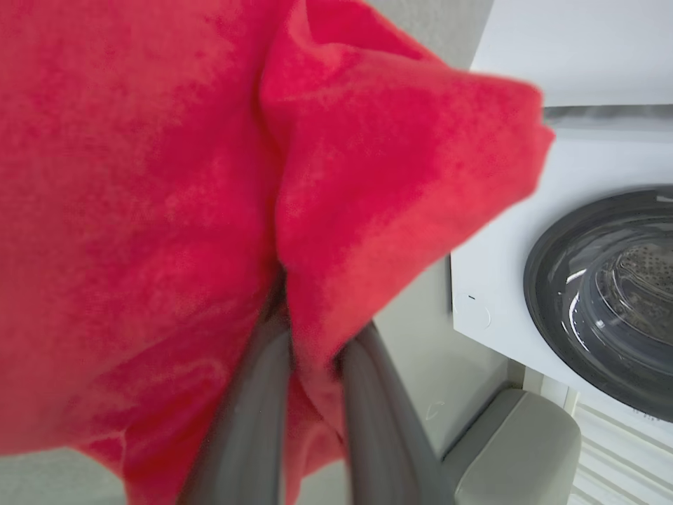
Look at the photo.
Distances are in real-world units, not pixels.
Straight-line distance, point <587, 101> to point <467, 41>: 687 millimeters.
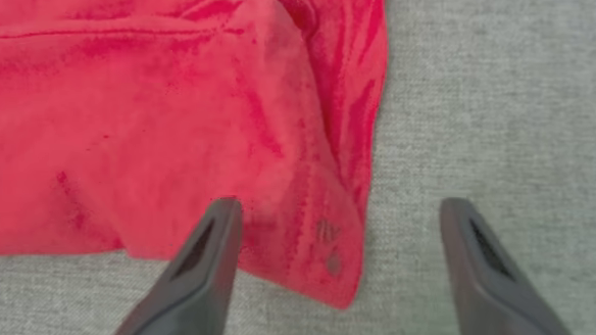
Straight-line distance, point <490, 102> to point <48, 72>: 129 millimeters.
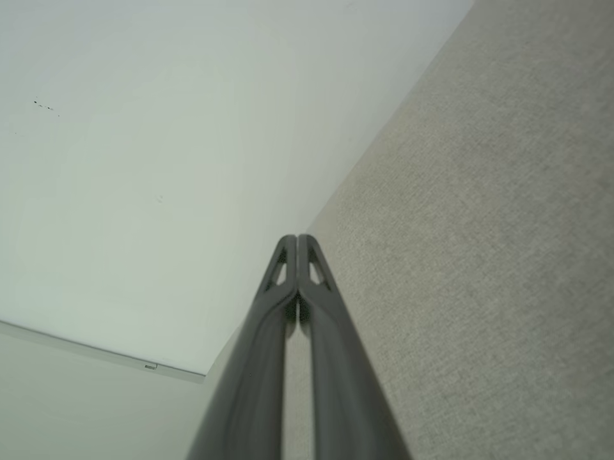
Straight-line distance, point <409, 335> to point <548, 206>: 112 millimeters.
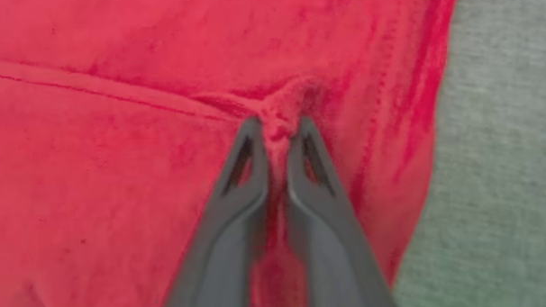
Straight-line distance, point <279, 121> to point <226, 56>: 28 millimeters.
